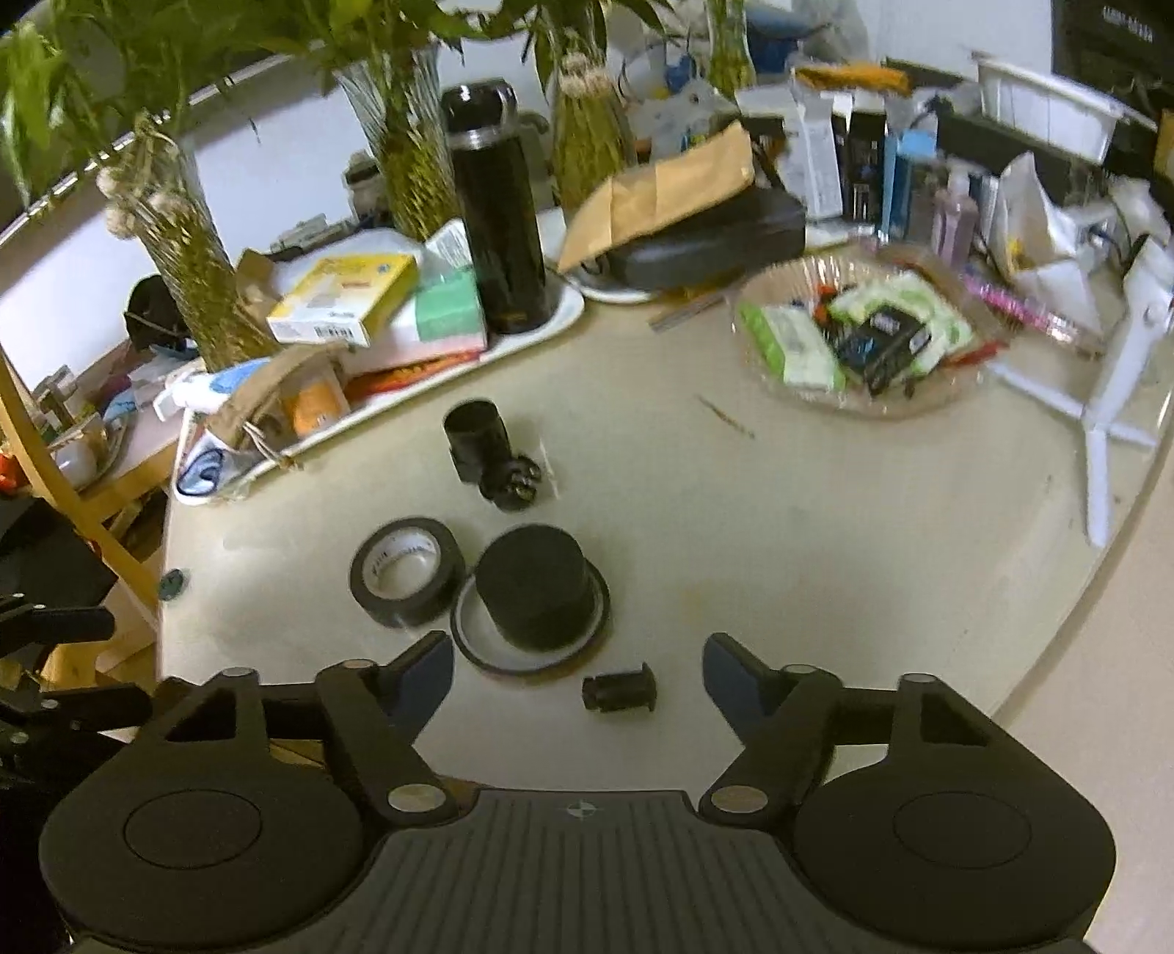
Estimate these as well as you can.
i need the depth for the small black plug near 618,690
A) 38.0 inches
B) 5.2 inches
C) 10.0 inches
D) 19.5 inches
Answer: C) 10.0 inches
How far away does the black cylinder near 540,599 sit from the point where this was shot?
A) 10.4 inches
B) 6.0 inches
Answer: A) 10.4 inches
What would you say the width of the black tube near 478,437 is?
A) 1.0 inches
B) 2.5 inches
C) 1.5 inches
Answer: C) 1.5 inches
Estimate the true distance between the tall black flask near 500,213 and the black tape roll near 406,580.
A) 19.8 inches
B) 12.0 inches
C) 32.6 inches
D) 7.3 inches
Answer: B) 12.0 inches
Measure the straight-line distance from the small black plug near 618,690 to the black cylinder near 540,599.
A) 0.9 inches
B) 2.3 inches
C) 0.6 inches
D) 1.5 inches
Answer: B) 2.3 inches
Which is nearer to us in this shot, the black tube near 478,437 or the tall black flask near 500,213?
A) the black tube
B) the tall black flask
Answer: A) the black tube
